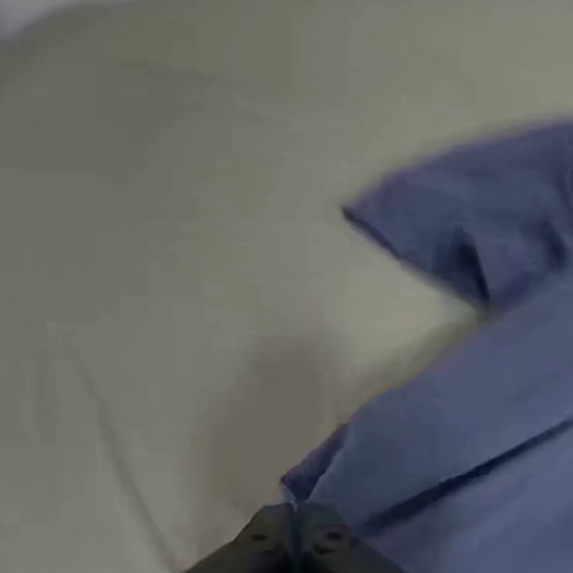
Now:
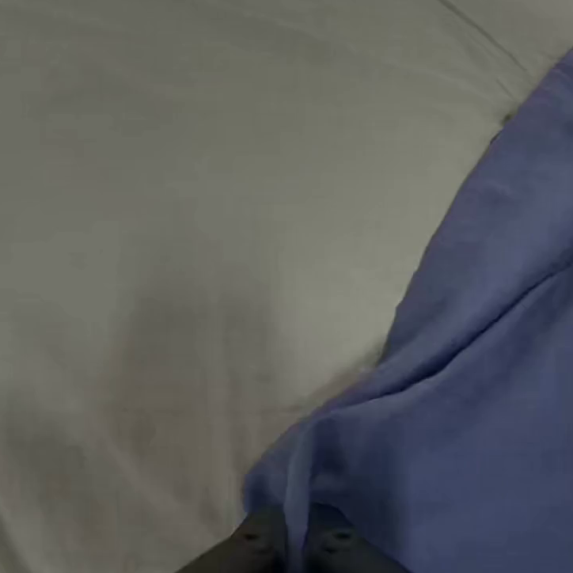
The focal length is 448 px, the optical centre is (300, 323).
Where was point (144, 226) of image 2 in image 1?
[292, 409]
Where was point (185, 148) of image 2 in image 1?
[311, 338]
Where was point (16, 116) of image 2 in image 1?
[164, 300]
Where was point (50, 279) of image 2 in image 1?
[229, 452]
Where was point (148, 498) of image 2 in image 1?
out of view
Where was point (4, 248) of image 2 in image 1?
[187, 425]
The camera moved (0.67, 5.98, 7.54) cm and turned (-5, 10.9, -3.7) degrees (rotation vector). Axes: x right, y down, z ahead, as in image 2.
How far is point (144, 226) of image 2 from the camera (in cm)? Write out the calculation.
Match in image 1: (292, 409)
Lens distortion: too large to triangulate
Depth ≈ 15.9 cm
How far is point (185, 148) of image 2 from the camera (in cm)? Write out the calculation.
Match in image 1: (311, 338)
Lens distortion: too large to triangulate
Depth ≈ 17.9 cm
